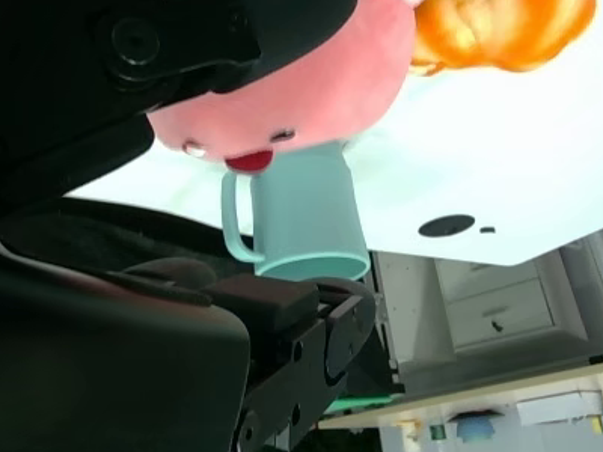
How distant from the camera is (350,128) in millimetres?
223

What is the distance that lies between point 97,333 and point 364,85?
0.522ft

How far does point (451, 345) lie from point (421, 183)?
170.6 cm

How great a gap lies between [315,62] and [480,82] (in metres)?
0.23

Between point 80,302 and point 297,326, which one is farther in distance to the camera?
point 297,326

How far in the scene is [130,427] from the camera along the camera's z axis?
0.07 m

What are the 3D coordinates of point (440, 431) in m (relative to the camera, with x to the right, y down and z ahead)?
(0.536, 0.793, 2.399)

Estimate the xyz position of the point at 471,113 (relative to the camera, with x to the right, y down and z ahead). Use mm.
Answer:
(119, -79, 419)

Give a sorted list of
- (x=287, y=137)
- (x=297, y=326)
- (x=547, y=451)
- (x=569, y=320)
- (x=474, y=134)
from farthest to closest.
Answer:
1. (x=547, y=451)
2. (x=569, y=320)
3. (x=474, y=134)
4. (x=287, y=137)
5. (x=297, y=326)

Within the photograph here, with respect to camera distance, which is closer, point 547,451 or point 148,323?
point 148,323

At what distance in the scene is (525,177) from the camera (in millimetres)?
535

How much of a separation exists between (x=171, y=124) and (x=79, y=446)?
0.15 metres

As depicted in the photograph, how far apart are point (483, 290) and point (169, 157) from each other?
1756 millimetres

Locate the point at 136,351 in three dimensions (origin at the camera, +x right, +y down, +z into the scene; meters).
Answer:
(-0.019, 0.015, 0.070)

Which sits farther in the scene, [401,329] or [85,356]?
[401,329]

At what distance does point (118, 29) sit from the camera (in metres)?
0.08

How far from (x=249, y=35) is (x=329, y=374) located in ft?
0.27

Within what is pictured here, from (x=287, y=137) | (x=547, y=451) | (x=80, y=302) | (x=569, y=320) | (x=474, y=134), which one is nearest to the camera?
(x=80, y=302)

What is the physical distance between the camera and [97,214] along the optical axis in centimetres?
86.1

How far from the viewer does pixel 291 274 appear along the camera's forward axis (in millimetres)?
411

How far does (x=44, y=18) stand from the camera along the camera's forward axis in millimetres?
73

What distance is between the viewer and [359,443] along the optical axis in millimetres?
4925

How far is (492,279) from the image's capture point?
6.549 feet
